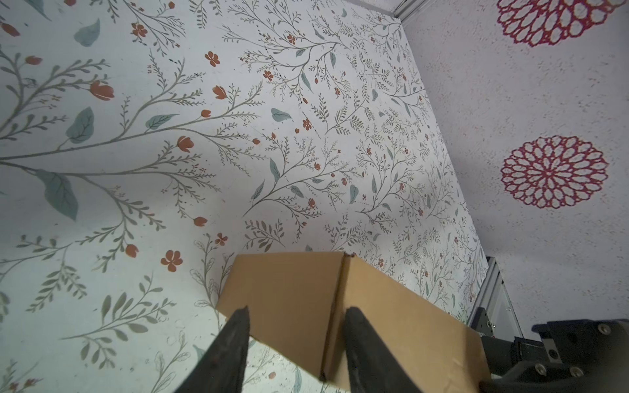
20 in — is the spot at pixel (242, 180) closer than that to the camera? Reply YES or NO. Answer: YES
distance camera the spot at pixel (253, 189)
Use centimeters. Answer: About 24.5 cm from the camera.
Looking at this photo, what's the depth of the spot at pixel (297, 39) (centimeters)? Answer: Looks like 33.3 cm.
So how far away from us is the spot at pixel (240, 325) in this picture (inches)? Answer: Its depth is about 3.3 in.
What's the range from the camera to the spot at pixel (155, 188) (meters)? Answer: Roughly 0.195 m from the viewpoint.
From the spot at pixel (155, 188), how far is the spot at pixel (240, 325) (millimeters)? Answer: 161 mm
